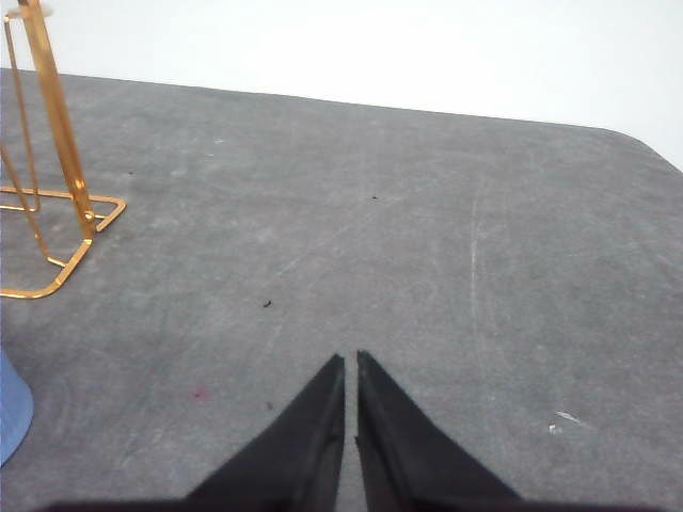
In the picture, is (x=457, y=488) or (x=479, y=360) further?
(x=479, y=360)

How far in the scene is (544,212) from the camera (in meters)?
0.460

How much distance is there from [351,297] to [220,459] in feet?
0.452

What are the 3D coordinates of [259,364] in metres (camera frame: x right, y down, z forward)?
(-0.051, 0.061, 0.270)

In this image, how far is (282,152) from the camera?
0.523 meters

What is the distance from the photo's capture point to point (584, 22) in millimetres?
624

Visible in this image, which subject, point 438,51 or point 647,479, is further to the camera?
point 438,51

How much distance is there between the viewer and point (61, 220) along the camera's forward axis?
370mm

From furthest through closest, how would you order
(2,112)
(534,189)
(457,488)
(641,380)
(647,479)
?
1. (2,112)
2. (534,189)
3. (641,380)
4. (647,479)
5. (457,488)

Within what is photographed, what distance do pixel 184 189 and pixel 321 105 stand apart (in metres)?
0.308

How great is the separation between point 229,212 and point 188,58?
37.4cm

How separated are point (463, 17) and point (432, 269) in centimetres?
42.1

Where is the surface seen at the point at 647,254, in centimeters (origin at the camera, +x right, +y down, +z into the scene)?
(25.2, 0.0, 41.3)

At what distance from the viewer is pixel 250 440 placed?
0.754ft

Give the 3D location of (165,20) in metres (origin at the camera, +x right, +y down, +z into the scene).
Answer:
(-0.245, -0.310, 0.642)

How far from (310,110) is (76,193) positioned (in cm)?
38.4

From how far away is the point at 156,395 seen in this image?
9.68 inches

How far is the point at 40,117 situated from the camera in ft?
1.757

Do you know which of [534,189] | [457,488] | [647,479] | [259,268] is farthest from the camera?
[534,189]

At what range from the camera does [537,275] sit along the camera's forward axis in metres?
0.370

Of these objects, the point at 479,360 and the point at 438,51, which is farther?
the point at 438,51

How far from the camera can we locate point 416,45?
64.7 centimetres

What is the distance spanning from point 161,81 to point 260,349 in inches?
21.59
